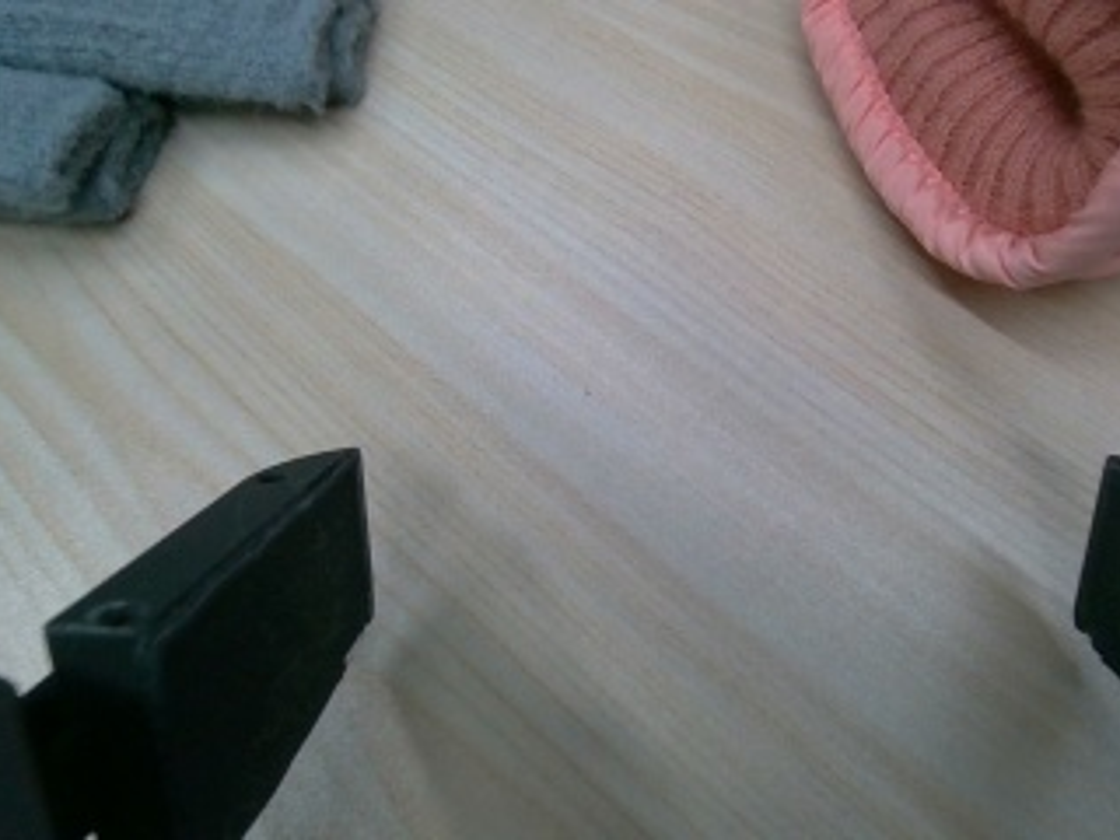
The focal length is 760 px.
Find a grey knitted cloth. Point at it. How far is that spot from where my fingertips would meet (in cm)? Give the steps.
Where the fingertips would meet: pixel (706, 463), depth ≈ 11.2 cm
Grey knitted cloth: pixel (33, 145), depth ≈ 12.6 cm
Ahead = object depth − fingertip depth = 12.6 − 11.2 = 1.4 cm
Right of the fingertips ≈ -11.1 cm
Down from the fingertips ≈ -5.2 cm
Straight-line distance = √(ahead² + right² + down²) = √(1.4² + (-11.1)² + (-5.2)²) = 12.3 cm
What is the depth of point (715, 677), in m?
0.10
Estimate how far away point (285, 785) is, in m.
0.10
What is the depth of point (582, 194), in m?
0.14
